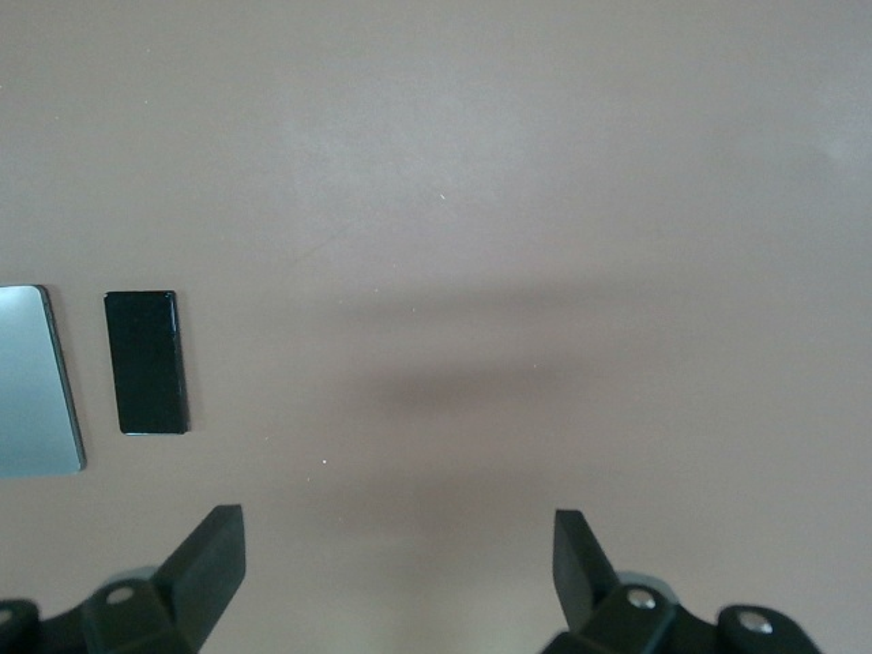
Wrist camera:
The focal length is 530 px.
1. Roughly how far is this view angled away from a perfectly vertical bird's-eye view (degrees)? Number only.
12
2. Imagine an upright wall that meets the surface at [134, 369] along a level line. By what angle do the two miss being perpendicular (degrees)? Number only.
1
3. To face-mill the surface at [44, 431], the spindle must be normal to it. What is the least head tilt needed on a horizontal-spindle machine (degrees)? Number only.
90
